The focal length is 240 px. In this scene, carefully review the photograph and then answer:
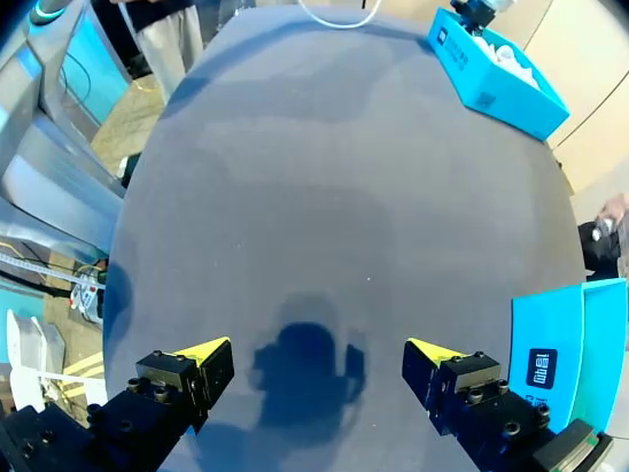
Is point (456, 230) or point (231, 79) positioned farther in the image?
point (231, 79)

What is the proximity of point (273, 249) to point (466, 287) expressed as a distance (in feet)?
0.876

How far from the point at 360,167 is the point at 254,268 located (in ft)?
0.670

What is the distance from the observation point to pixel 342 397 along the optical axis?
23.9 centimetres

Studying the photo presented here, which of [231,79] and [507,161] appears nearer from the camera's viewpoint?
[507,161]

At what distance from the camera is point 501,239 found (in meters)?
0.305

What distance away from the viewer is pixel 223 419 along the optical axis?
22.5 cm

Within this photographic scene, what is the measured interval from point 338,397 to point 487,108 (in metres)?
0.621

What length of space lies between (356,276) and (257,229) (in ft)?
0.452

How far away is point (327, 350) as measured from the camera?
258mm

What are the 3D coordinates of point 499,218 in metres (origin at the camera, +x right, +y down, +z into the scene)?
(0.309, -0.036, 0.316)

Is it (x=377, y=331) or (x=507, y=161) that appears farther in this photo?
(x=507, y=161)

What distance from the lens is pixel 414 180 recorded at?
0.332 m

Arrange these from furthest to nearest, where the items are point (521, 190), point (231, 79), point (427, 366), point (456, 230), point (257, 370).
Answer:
point (231, 79)
point (521, 190)
point (456, 230)
point (257, 370)
point (427, 366)

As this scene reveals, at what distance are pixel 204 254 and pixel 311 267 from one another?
0.464ft

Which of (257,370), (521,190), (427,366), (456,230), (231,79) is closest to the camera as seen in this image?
(427,366)

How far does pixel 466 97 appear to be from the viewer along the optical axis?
392 millimetres

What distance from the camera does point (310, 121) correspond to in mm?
366

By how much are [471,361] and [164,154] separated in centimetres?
46.8

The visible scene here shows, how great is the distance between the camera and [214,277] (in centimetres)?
28.5

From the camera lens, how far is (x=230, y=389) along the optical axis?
240 millimetres

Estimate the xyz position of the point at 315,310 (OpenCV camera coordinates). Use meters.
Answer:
(0.001, 0.087, 0.273)

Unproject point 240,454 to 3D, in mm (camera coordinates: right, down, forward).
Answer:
(-101, 282, 207)
